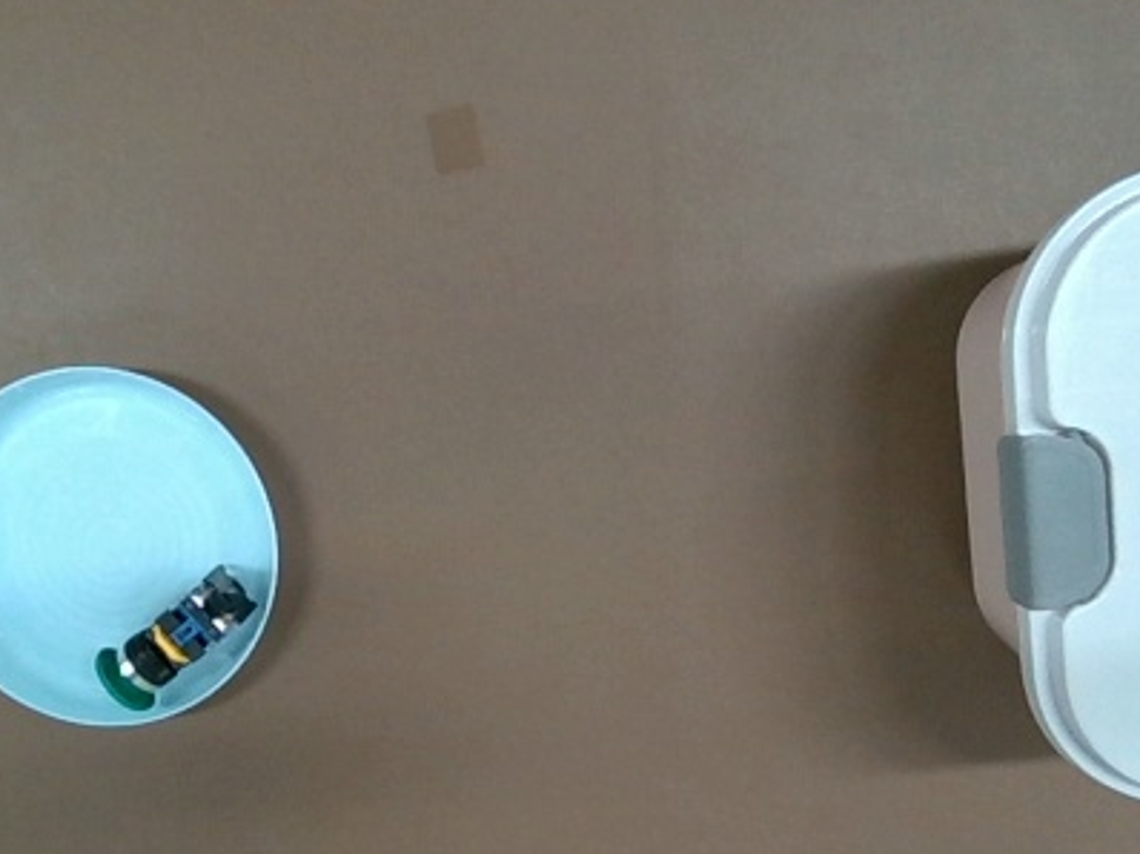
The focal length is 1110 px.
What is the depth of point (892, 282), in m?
0.54
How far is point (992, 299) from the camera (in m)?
0.46
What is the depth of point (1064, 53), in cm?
51.7
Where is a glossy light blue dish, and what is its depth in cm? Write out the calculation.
Position in the image: (90, 491)
Opposite edges: (98, 368), (98, 723)
Apparent size = 723 − 368 = 355 px
Physical size ≈ 18.2 cm
Depth = focal length × physical size / apparent size = 1110 × 18.2 / 355 = 56.9 cm
